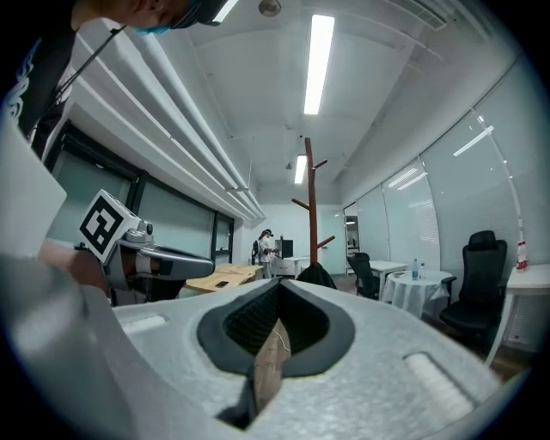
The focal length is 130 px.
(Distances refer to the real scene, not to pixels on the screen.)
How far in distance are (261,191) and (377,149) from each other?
3.790 meters

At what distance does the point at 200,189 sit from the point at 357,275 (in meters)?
2.982

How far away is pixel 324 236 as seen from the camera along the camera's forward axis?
4313 millimetres

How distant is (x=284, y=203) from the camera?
4.597 m

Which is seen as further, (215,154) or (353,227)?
(353,227)

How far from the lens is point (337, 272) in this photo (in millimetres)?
4092

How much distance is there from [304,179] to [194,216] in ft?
12.095

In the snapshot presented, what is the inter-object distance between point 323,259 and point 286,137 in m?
3.849

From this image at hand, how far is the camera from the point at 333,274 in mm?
4084

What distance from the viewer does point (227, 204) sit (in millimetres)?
2672

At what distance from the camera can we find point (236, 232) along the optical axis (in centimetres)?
366.7

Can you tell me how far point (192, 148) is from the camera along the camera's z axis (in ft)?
3.527

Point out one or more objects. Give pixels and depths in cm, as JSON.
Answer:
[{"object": "slim wooden coat rack", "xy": [313, 214], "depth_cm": 58.6}]

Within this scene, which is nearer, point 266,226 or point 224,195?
point 224,195

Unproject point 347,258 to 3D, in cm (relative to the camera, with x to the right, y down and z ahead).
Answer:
(129.7, 73.5, 213.2)

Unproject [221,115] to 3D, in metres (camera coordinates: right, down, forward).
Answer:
(-1.005, -1.869, 1.894)

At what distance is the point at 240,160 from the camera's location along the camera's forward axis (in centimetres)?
297.3

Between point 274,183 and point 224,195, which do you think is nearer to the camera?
point 224,195
